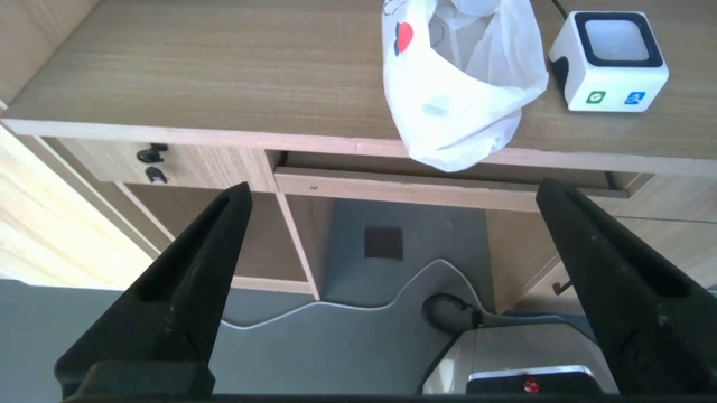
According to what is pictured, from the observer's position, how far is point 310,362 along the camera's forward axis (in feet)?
3.128

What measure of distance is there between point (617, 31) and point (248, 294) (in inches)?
38.69

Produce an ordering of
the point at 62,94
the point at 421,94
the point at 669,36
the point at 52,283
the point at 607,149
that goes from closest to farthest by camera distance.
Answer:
the point at 421,94, the point at 607,149, the point at 62,94, the point at 669,36, the point at 52,283

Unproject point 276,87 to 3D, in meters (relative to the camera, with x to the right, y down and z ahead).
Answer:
(-0.104, -0.159, 0.475)

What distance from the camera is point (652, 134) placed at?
0.432 m

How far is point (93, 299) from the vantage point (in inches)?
41.49

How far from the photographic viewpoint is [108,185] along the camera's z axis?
620 mm

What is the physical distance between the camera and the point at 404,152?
1.449 ft

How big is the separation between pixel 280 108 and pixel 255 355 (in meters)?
0.732

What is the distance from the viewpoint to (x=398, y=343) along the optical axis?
0.975 meters

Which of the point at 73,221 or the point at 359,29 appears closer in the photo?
the point at 359,29

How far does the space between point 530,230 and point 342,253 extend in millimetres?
531

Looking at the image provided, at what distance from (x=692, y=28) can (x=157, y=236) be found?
0.995 metres

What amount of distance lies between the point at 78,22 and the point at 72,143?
20.0cm

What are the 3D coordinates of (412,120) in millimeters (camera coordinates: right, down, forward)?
(54, -88, 355)

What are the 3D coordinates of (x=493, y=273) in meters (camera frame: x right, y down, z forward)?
(0.389, 0.177, 1.052)

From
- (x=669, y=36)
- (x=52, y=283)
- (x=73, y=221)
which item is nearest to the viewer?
(x=669, y=36)

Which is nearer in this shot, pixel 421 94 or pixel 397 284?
pixel 421 94

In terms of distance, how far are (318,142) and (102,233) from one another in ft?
1.732

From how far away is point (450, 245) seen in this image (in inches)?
44.27

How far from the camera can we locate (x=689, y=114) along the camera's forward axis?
0.450 meters

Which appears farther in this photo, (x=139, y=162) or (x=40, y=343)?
(x=40, y=343)

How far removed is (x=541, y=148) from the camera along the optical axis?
42.0 centimetres
